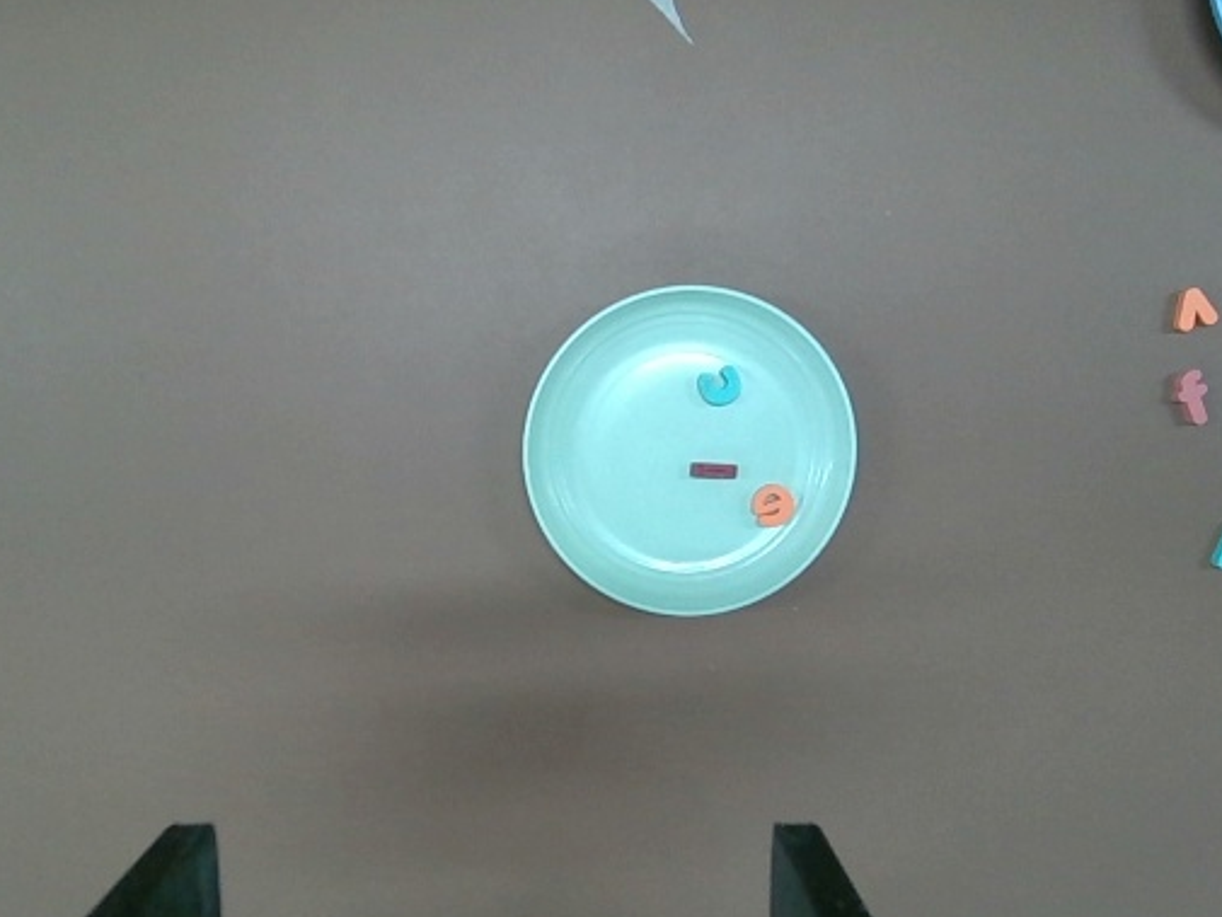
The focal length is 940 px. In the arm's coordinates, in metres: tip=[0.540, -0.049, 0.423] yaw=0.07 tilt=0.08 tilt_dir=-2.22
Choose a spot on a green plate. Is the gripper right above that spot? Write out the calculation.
Green plate: pixel (671, 540)
Where the gripper would land: (576, 490)
Gap right in the image ≈ 0.058 m
Gap up in the image ≈ -0.033 m
Image right, in the arm's axes = (cos(yaw), sin(yaw)) = (cos(0.07), sin(0.07)) = (0.998, 0.070)
Image up, in the arm's axes = (-sin(yaw), cos(yaw)) = (-0.070, 0.998)
Move = gap right × image right + gap up × image up = 0.058 × (0.998, 0.070) + (-0.033) × (-0.070, 0.998) = (0.060, -0.029) m
Target = tip + move = (0.540, -0.049) + (0.060, -0.029) = (0.600, -0.078) m
Distance to move = √(0.060² + (-0.029)²) = 0.067 m
Lined up (within 0.02 m)? 0.067 ≥ 0.02, so no
